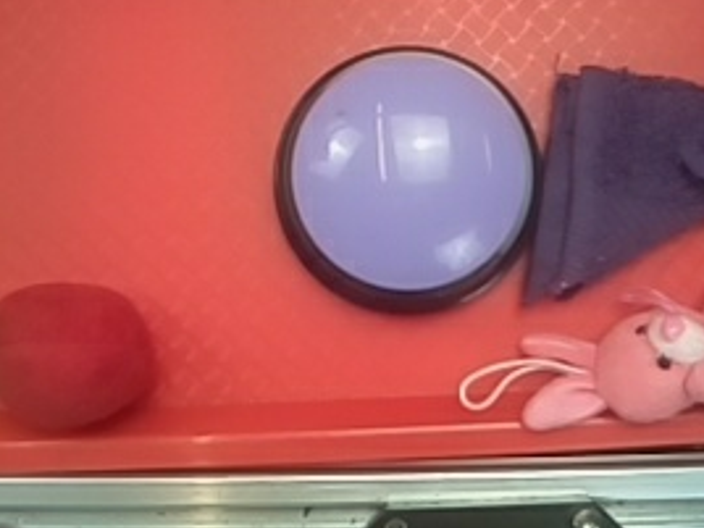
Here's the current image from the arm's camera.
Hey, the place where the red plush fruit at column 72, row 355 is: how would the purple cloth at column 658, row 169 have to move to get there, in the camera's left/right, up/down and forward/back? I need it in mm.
174 millimeters left, 56 millimeters down, 33 millimeters back.
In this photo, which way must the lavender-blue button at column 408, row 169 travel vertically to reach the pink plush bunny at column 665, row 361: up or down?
Down.
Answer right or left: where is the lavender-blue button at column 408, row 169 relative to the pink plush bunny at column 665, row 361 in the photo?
Left.
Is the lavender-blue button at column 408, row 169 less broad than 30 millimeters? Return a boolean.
False
